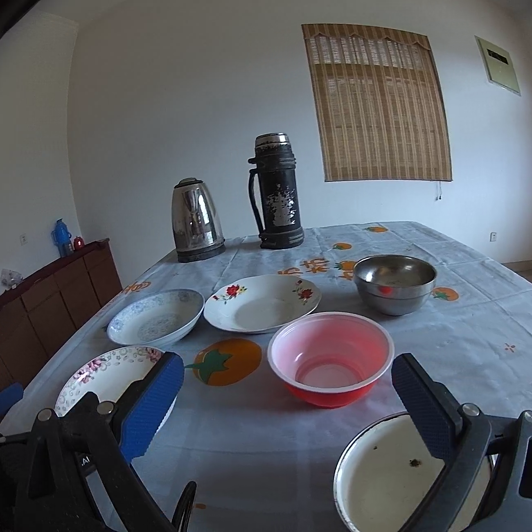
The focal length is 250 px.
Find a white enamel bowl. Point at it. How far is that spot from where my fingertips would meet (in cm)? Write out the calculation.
Where the fingertips would meet: pixel (289, 351), depth ≈ 12.9 cm
White enamel bowl: pixel (260, 303), depth ≈ 42.3 cm
Ahead = object depth - fingertip depth = 42.3 - 12.9 = 29.4 cm
Right of the fingertips ≈ -4.6 cm
Down from the fingertips ≈ 0.1 cm
Distance = √(ahead² + right² + down²) = √(29.4² + (-4.6)² + 0.1²) = 29.8 cm
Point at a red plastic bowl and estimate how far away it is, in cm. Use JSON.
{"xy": [328, 357], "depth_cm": 27.3}
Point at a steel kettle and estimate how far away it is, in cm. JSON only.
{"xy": [199, 239], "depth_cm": 71.3}
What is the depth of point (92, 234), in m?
2.07
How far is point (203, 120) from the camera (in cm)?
165.5
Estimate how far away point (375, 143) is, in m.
1.73
